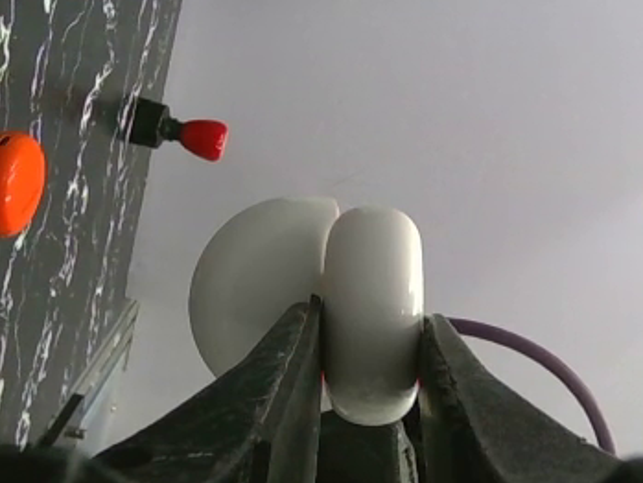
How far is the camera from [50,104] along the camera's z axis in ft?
1.35

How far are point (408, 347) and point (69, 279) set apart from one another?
1.503 ft

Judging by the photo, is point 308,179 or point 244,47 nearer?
point 244,47

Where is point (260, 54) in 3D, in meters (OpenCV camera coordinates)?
(-0.061, -0.192, 0.746)

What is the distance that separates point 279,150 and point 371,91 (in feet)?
0.38

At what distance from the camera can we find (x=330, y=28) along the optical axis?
737mm

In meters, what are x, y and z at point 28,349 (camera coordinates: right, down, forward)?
(-0.192, 0.071, 0.490)

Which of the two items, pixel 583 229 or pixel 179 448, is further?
pixel 583 229

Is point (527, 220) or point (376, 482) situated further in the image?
point (527, 220)

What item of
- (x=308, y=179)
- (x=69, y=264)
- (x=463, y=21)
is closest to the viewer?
(x=69, y=264)

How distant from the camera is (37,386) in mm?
536

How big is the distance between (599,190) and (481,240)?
0.463 ft

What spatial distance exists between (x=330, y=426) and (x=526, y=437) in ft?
0.32

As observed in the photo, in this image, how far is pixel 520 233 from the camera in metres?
0.80

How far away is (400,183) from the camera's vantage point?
78.9 cm

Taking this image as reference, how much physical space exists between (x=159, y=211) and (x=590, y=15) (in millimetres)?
504

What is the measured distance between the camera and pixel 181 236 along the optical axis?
81.8 centimetres

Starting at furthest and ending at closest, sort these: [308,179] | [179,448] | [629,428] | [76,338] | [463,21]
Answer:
[629,428] > [308,179] > [463,21] > [76,338] > [179,448]

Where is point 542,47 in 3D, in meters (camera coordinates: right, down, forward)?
(0.231, -0.203, 0.734)

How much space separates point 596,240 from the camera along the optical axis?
79.7cm

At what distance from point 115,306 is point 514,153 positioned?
451mm

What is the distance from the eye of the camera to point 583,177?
2.541 feet

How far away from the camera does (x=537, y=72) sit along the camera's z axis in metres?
0.74
